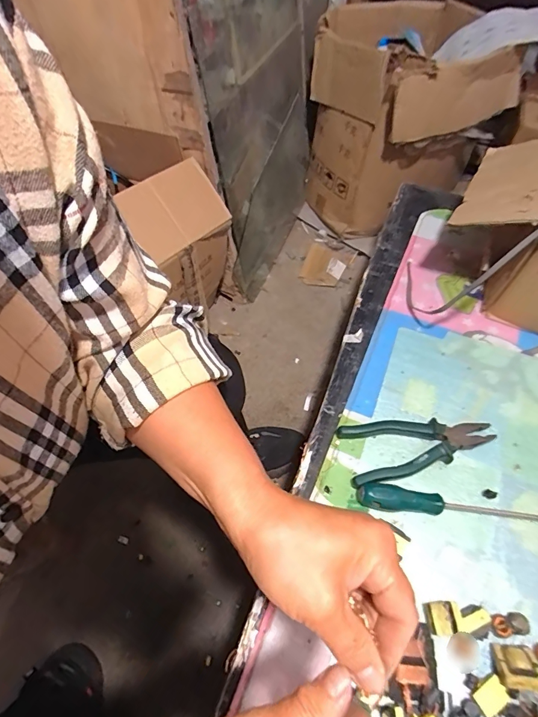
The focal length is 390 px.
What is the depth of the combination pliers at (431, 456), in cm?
50.2
